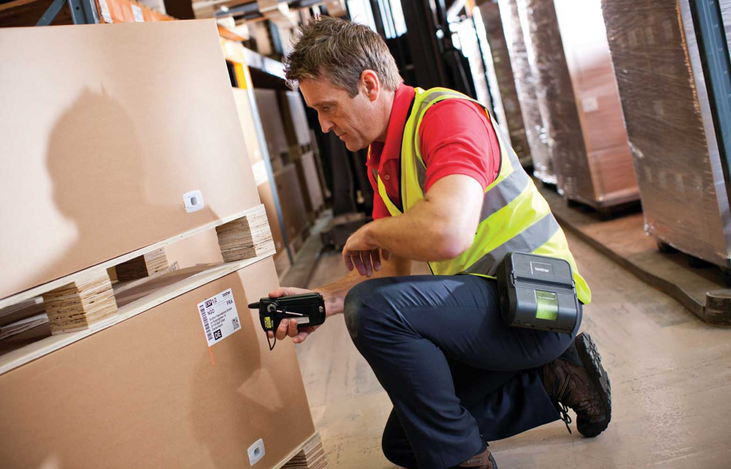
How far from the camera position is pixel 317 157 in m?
11.9

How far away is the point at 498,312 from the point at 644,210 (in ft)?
8.31

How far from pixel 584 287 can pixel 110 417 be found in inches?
53.2

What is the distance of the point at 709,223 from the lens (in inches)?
122

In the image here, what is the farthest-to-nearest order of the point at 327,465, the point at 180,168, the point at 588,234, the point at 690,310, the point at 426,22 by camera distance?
1. the point at 426,22
2. the point at 588,234
3. the point at 690,310
4. the point at 327,465
5. the point at 180,168

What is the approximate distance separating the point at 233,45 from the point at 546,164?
10.7 ft

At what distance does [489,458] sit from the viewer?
1.90 m

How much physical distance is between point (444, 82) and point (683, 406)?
14.1 feet

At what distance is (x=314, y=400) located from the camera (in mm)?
3127

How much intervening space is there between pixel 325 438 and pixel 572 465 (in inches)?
40.3

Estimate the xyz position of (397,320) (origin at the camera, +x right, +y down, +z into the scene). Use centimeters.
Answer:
(9, 23, 180)

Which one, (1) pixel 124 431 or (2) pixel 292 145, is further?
(2) pixel 292 145

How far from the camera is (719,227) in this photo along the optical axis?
2.99 m

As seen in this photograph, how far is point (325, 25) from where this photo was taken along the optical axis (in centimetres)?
197

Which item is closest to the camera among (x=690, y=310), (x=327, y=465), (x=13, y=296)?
(x=13, y=296)

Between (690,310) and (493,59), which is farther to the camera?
(493,59)

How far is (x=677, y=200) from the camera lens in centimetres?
343

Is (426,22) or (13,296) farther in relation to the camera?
(426,22)

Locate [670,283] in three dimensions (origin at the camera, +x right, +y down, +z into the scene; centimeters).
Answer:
(152, 24, 331)

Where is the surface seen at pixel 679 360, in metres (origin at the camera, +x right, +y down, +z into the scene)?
(1.21, 0.48, 2.56)

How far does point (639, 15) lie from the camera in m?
3.34

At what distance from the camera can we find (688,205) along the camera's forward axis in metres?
3.31

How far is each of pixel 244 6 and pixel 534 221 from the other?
12.8ft
